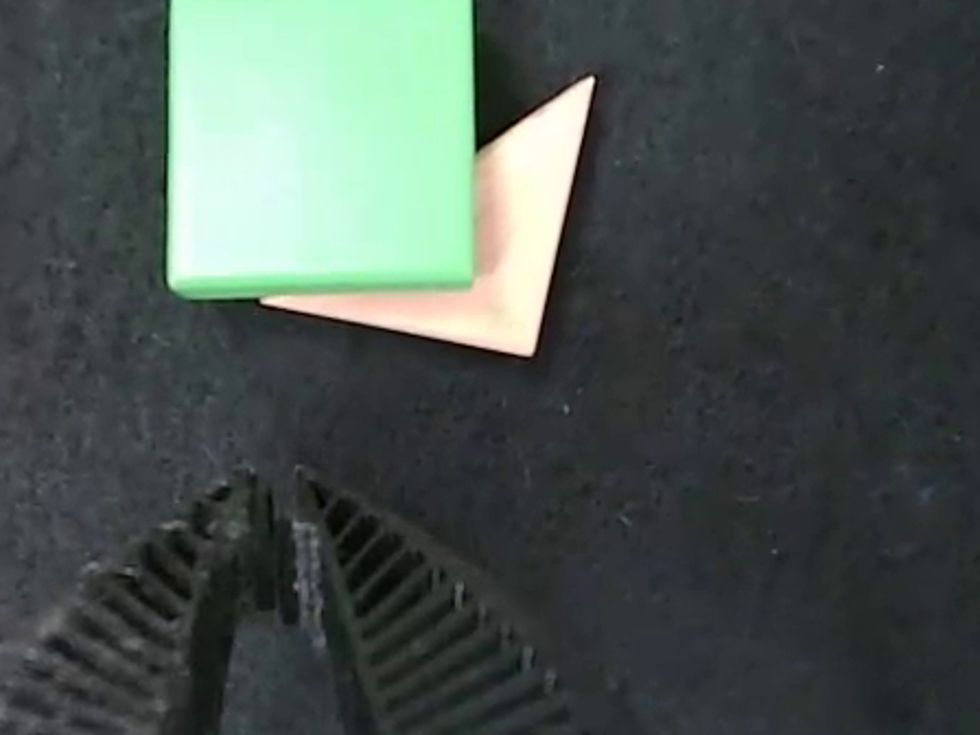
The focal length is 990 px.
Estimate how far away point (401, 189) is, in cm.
11.1
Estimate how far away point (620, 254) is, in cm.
12.9
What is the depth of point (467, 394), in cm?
13.1
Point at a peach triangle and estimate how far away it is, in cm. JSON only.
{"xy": [528, 162], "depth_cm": 11.9}
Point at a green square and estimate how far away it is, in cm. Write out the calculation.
Position in the image: (318, 130)
Edge pixels: (169, 136), (473, 136)
Size in pixels = 473 - 169 = 304 px
True size ~ 3.4 cm
Depth = focal length * true size / size in pixels = 990 * 3.4 / 304 = 11.1 cm
